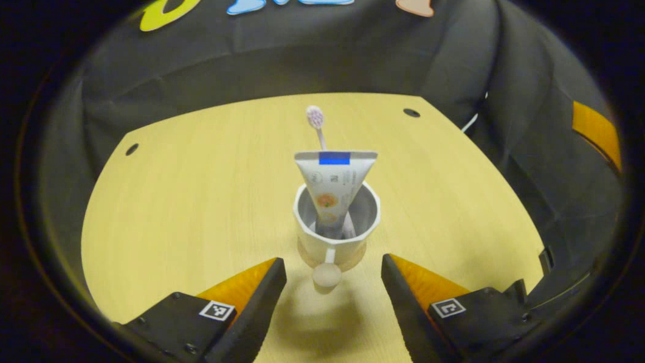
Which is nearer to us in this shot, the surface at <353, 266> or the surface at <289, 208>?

the surface at <353, 266>

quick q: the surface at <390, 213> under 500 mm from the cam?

yes

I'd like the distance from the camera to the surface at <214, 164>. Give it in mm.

roughly 370 mm

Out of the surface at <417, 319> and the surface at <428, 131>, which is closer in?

the surface at <417, 319>

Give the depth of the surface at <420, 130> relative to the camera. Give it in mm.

roughly 496 mm

